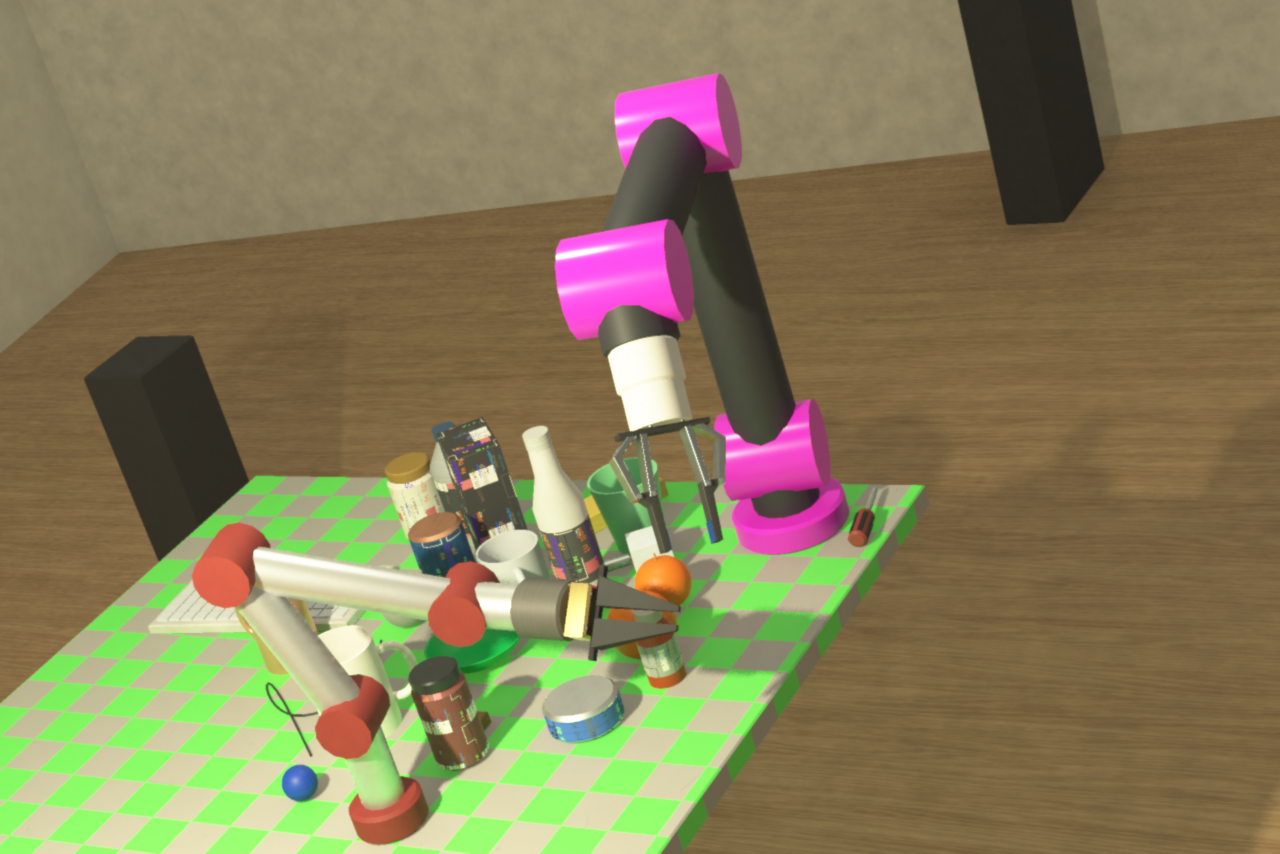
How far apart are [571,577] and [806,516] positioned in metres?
0.283

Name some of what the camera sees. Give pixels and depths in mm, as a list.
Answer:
- bottle (660, 653): 2612 mm
- jar (448, 713): 2557 mm

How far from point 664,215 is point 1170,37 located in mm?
3302

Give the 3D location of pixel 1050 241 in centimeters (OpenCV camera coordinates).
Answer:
(88.5, -40.0, 520.5)

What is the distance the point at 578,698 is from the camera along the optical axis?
2593 millimetres

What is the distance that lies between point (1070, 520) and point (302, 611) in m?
1.707

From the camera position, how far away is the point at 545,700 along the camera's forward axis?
8.554 feet

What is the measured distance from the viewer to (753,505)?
2858 millimetres

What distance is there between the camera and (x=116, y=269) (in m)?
6.744

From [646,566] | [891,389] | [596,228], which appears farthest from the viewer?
[596,228]

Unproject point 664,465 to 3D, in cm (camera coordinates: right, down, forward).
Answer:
(4.8, 7.6, 474.7)

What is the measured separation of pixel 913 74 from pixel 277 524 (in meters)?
2.897

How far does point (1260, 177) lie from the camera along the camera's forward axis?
5208 mm

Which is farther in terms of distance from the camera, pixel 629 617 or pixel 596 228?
pixel 596 228

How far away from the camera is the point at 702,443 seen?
4.788 m

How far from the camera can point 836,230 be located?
5.584m

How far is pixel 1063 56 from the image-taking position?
5263 millimetres

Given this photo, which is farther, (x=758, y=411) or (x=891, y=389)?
(x=891, y=389)
